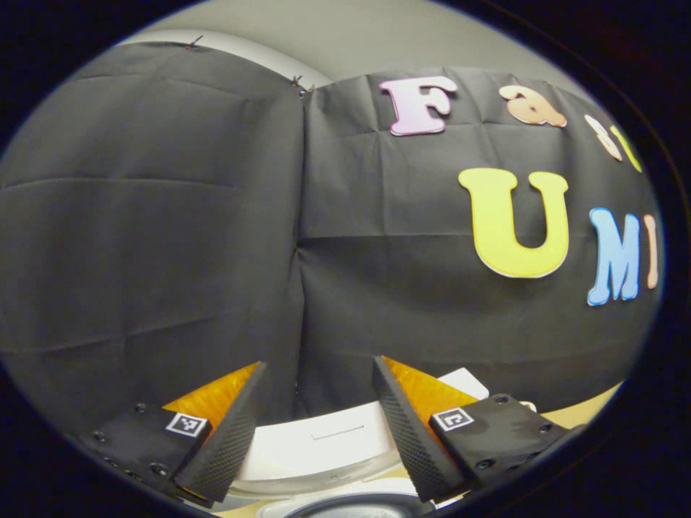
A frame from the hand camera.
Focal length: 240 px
What's the distance from my viewpoint to the surface at (444,302)? Measure in mm.
565
So how far is the surface at (328,338) from the surface at (351,235)? Measure in mm.
381
depth from camera for the surface at (344,398)
Measure in mm.
686
Looking at this photo, is the surface at (351,235) farther from the camera than the surface at (440,207)?
Yes
